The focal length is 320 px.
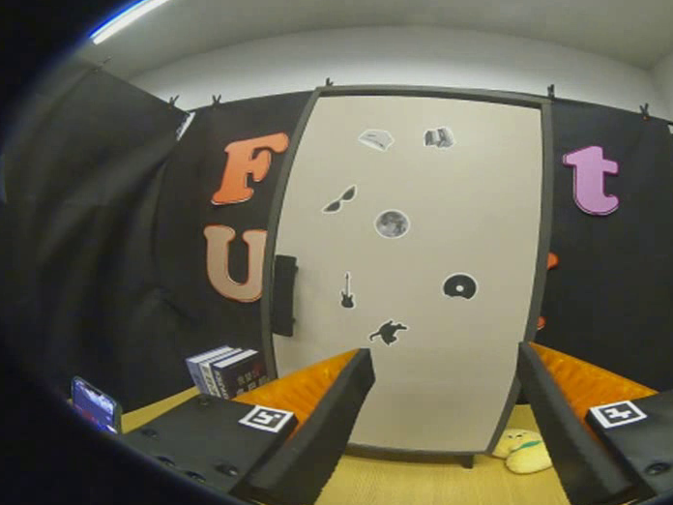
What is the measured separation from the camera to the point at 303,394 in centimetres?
11.1

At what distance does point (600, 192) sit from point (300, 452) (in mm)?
970

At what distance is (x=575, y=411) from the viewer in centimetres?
6.9

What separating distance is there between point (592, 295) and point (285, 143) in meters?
1.05

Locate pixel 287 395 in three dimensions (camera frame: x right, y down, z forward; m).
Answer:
(-0.023, 0.061, 0.111)

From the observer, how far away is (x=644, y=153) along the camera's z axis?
1.885 feet

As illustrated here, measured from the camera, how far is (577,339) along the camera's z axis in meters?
0.67

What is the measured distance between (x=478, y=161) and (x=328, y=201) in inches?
8.53

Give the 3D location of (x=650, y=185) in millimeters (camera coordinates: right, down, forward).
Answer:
(892, -235, 566)

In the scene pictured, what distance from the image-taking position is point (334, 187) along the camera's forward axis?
437 mm

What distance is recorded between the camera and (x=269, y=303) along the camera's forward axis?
445mm

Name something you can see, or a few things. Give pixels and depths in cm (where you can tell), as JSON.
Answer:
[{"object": "closed cabinet door", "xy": [409, 270], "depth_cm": 39.9}, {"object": "handle", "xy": [285, 296], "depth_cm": 43.6}, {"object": "table", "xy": [419, 493]}]

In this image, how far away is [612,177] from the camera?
628mm

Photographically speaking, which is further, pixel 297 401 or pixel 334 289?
pixel 334 289

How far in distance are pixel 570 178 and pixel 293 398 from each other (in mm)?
924

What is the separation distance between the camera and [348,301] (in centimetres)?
42.1

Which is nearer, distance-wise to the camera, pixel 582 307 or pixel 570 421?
pixel 570 421
